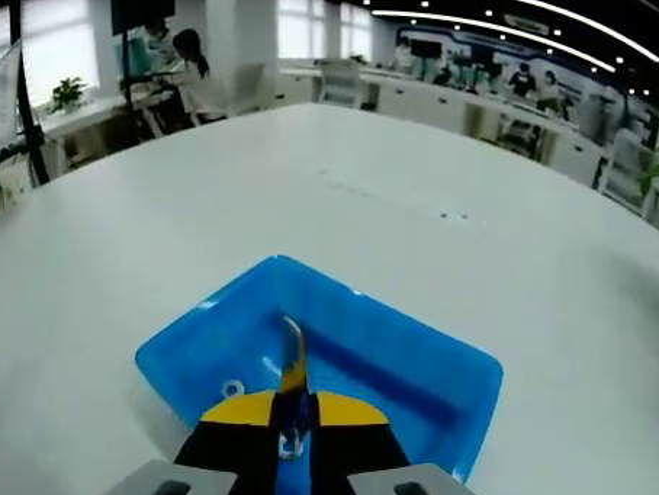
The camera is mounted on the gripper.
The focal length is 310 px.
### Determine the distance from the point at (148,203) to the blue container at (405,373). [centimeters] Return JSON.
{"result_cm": 38.1}

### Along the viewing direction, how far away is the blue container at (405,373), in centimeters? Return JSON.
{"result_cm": 18.2}

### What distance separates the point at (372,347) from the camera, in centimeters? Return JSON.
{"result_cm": 19.0}

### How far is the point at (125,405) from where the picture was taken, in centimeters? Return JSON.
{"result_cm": 15.1}

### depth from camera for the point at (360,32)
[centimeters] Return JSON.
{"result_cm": 496.7}

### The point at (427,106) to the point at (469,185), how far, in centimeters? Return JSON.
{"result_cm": 209.5}

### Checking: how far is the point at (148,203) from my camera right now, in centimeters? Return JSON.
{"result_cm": 37.1}

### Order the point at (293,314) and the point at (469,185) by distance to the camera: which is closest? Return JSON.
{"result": "point at (293,314)"}

